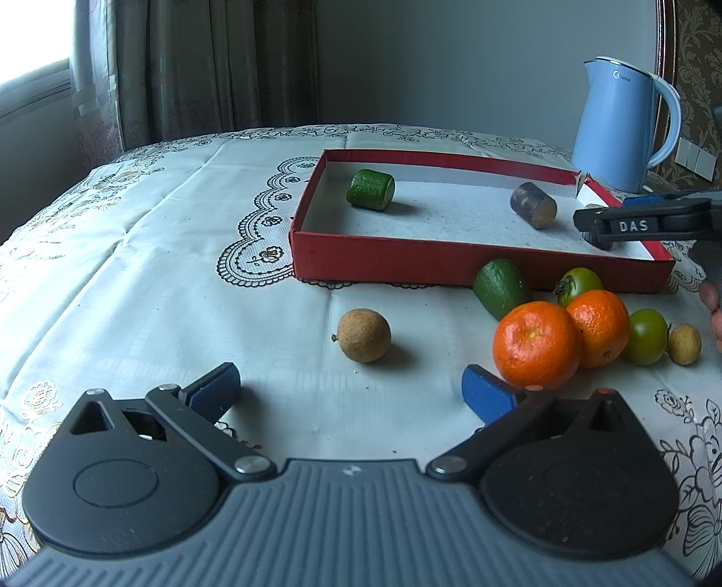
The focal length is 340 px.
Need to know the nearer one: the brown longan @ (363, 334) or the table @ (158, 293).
The brown longan.

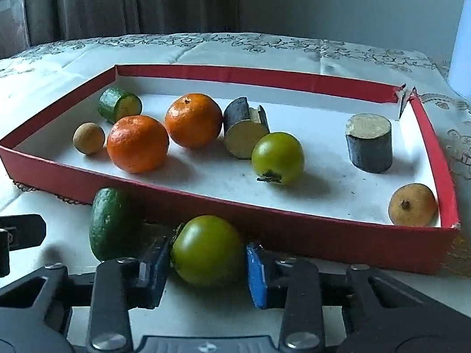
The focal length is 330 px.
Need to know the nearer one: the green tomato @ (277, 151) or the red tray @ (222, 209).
The red tray.

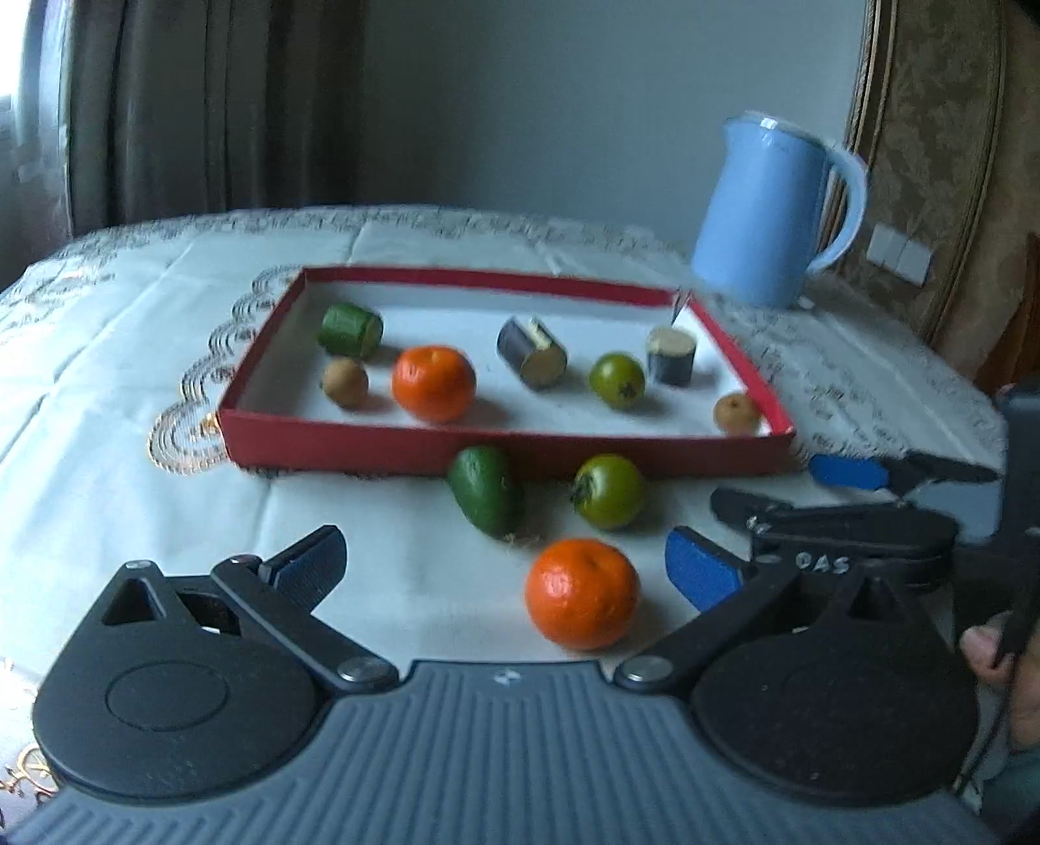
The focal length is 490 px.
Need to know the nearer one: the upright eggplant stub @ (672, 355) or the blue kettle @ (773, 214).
The upright eggplant stub.

